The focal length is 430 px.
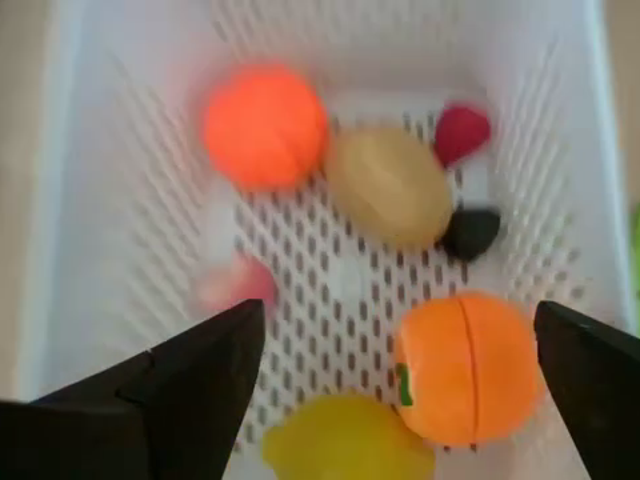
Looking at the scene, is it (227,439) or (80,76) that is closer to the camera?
(227,439)

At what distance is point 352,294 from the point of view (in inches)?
7.21

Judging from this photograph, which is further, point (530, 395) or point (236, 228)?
point (236, 228)

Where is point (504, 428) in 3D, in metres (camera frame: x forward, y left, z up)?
(0.124, -0.056, -0.057)

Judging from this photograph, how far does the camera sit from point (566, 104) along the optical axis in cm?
11.9

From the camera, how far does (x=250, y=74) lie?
0.168 meters

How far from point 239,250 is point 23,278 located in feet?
0.330

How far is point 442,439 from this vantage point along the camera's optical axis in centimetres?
12.9

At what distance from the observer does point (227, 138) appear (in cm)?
16.4

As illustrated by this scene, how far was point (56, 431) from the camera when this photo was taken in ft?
0.151

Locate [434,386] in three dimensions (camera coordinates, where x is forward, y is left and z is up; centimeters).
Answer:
(12.6, -3.4, -4.4)

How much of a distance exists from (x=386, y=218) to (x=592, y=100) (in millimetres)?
73

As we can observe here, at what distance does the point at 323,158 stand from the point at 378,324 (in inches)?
2.83

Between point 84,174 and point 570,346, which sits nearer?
point 570,346

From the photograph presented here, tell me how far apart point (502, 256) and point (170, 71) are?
15.6 centimetres

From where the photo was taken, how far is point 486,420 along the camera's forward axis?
0.402ft

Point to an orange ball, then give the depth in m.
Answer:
(267, 127), 0.162 m

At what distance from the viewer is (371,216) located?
6.10 inches
